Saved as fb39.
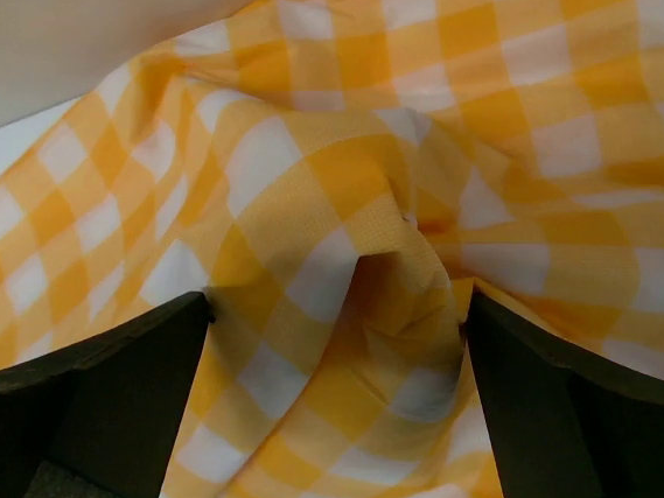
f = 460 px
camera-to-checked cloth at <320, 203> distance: 13.3 centimeters
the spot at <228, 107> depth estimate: 17.2 centimeters
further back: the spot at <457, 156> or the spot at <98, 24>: the spot at <98, 24>
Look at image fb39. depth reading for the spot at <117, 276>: 22.6 centimeters
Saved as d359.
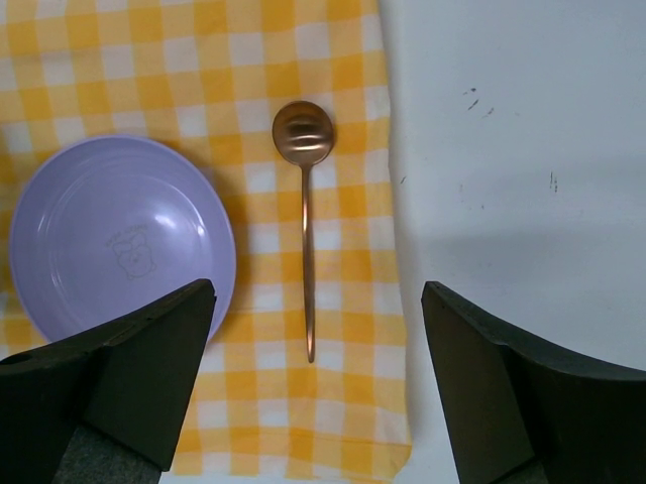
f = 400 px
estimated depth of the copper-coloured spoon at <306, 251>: 32.4 centimeters
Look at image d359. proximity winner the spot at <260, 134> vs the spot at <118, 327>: the spot at <118, 327>
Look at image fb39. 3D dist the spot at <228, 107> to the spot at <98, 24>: 9.6 centimeters
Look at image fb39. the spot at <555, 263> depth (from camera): 16.0 centimeters
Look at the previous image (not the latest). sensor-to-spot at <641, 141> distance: 18.0 centimeters
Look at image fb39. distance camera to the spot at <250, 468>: 17.6 centimeters
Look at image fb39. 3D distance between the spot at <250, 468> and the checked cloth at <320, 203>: 10.9 centimeters
